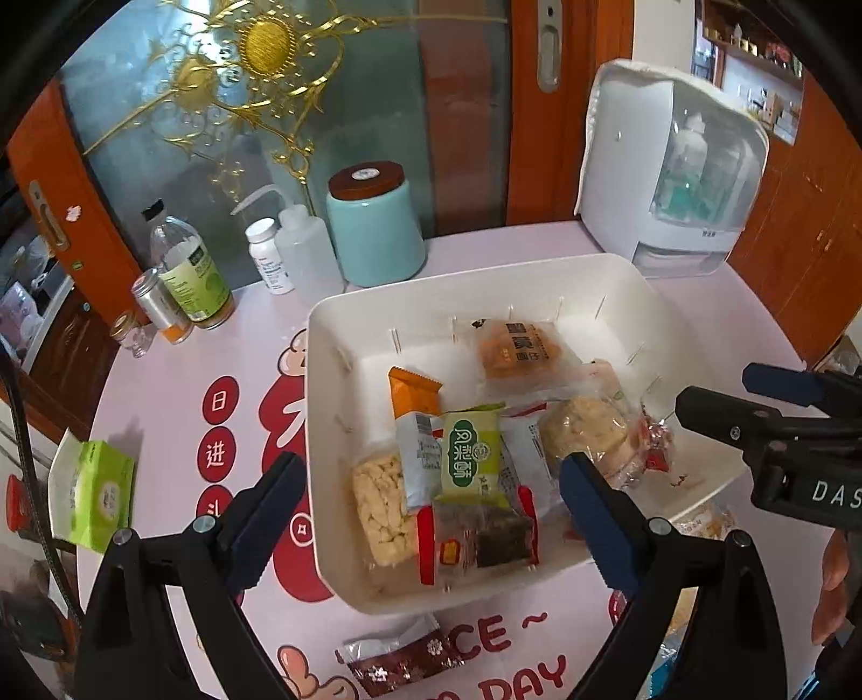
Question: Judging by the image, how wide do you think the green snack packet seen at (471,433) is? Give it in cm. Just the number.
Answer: 3.8

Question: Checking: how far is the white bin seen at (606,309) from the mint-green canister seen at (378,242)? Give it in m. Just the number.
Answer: 0.266

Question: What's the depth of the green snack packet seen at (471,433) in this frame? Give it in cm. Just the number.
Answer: 21.7

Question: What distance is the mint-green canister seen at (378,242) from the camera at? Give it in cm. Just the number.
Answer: 34.7

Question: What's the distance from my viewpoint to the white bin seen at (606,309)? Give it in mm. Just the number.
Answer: 331

